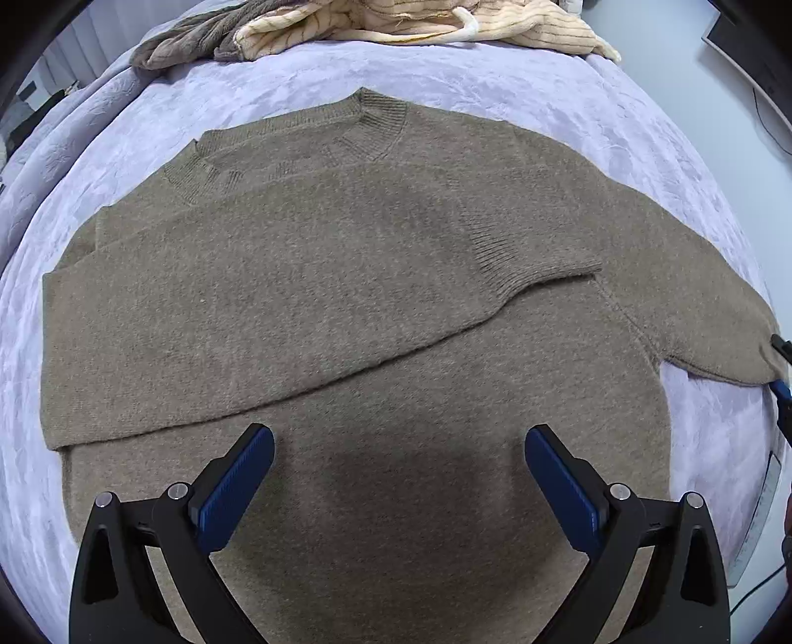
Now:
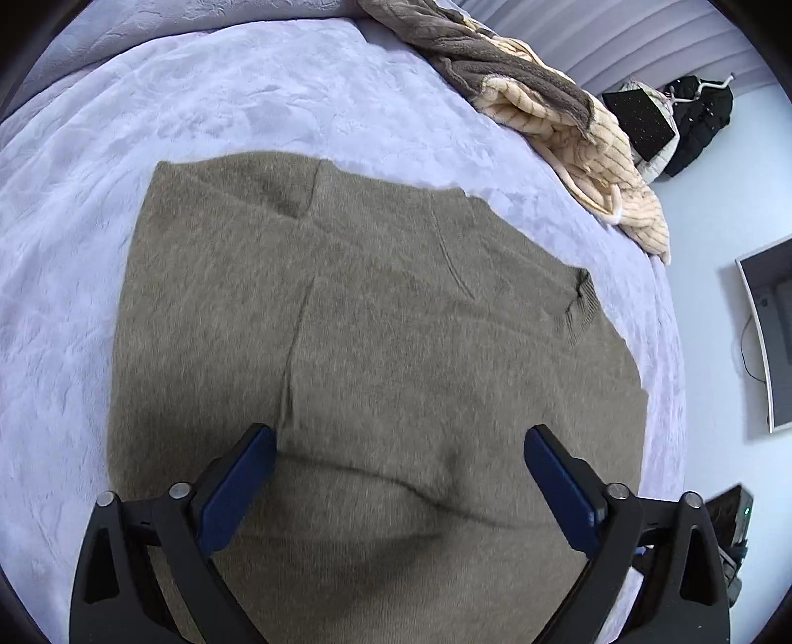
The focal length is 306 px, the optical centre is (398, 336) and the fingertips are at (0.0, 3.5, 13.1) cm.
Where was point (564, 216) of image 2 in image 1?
[339, 67]
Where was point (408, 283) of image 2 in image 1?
[141, 236]
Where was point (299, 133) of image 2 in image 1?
[98, 201]
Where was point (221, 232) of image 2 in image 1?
[67, 287]
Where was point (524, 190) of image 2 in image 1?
[275, 84]
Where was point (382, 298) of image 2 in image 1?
[128, 260]
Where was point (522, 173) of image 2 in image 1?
[276, 72]
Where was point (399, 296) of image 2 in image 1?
[137, 250]
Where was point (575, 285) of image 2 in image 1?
[356, 109]
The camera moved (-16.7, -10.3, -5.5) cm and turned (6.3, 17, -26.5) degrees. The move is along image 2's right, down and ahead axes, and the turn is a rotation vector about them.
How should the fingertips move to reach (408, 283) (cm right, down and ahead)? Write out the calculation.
In image 1: (141, 236)
Lens distortion: too large to triangulate
Estimated depth ≈ 16.0 cm
Right of the camera = (x − centre x) × depth ÷ focal length = (408 − 398) × 16.0 ÷ 306 = 0.5 cm
Down from the camera = (y − centre y) × depth ÷ focal length = (283 − 336) × 16.0 ÷ 306 = -2.8 cm
From the fingertips = (right, down, depth) − fingertips = (0.5, -2.8, 16.0) − (0.0, 3.5, 13.1) = (0.5, -6.3, 2.9) cm
Between the fingers? no
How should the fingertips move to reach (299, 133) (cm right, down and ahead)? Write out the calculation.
In image 1: (98, 201)
Lens distortion: too large to triangulate
Estimated depth ≈ 15.0 cm
Right of the camera ≈ -6.1 cm
Down from the camera ≈ -12.5 cm
From the fingertips = (right, down, depth) − fingertips = (-6.1, -12.5, 15.0) − (0.0, 3.5, 13.1) = (-6.1, -16.0, 1.9) cm
Between the fingers? no
